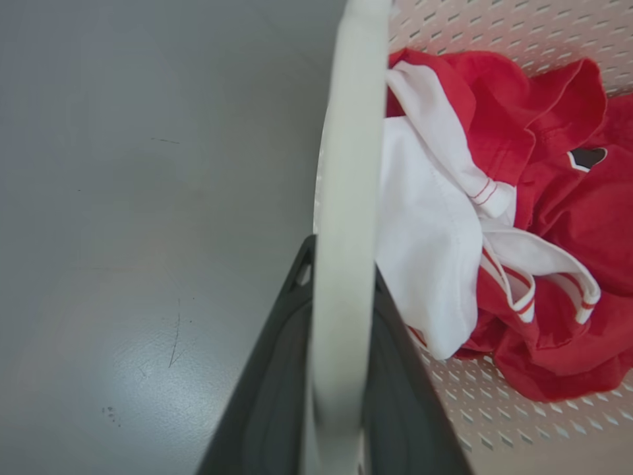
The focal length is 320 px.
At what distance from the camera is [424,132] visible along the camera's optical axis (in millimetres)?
139

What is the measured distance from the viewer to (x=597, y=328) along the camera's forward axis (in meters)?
0.16

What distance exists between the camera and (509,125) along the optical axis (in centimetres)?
15.1

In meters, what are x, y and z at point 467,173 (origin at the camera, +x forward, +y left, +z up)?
(0.146, -0.069, 0.030)

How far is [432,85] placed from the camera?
136 mm

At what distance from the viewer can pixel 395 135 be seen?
0.14m

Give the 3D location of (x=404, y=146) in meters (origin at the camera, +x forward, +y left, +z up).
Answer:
(0.143, -0.040, 0.041)

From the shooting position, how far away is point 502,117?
150 millimetres

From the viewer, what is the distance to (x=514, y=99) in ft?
0.51

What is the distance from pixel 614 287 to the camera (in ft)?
0.59

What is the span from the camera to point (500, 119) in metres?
0.15
